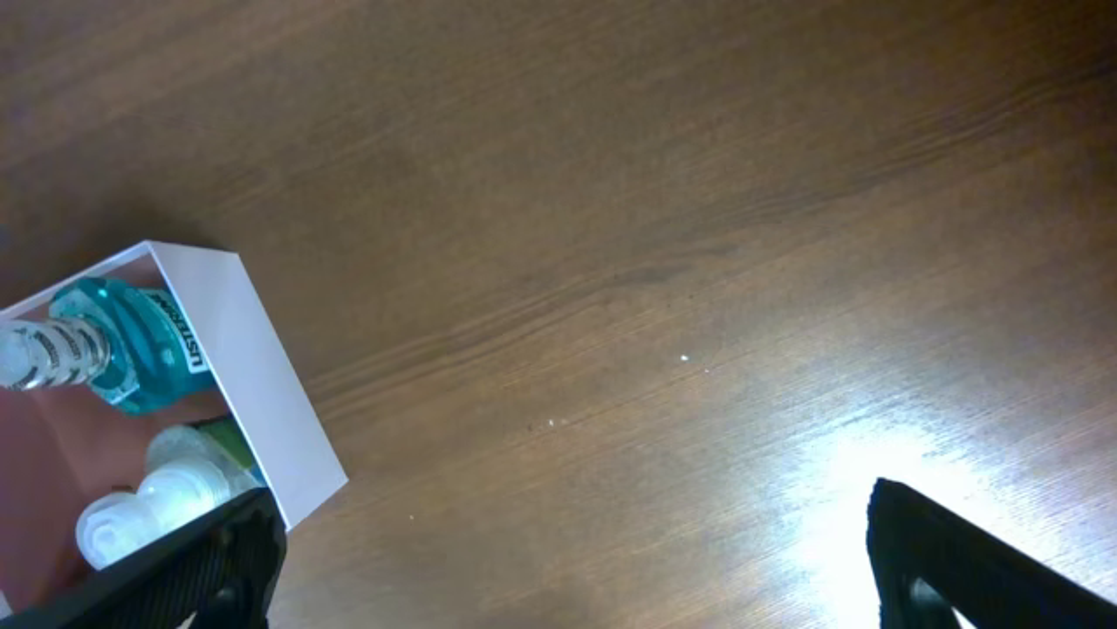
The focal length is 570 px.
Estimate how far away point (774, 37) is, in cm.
41.0
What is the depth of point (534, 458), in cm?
42.2
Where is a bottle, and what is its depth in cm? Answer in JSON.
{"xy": [114, 343], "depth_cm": 28.5}
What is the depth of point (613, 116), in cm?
41.4
